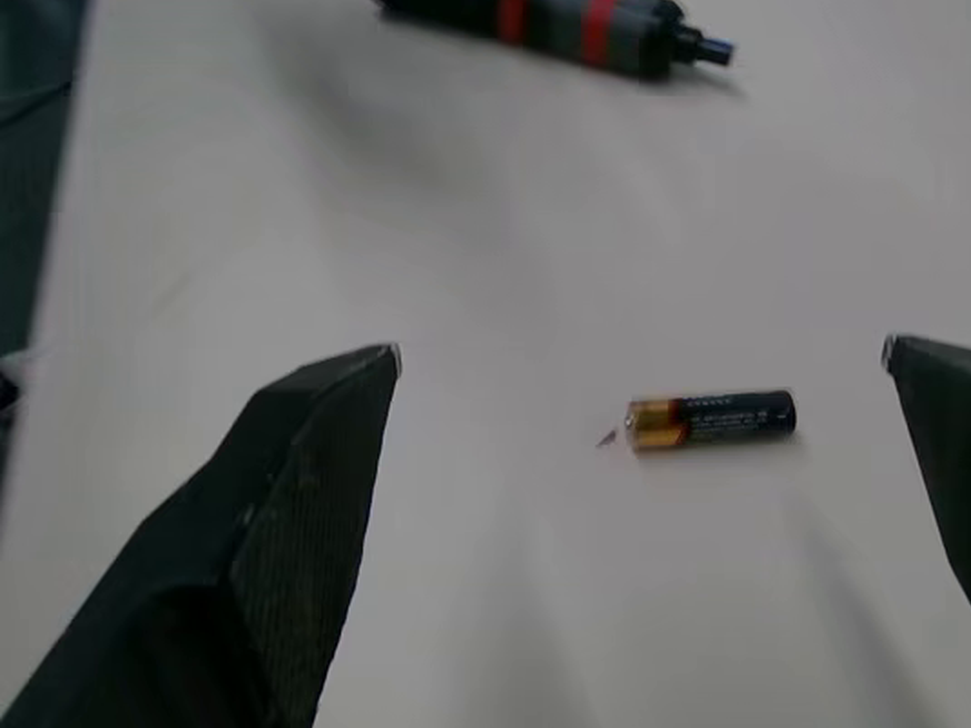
The physical length of the small battery located at x=659, y=425 comes to roughly 49 millimetres.
For the small battery located at x=659, y=425, the width is 13 millimetres.
The small battery located at x=659, y=425 appears at a camera distance of 206 millimetres.
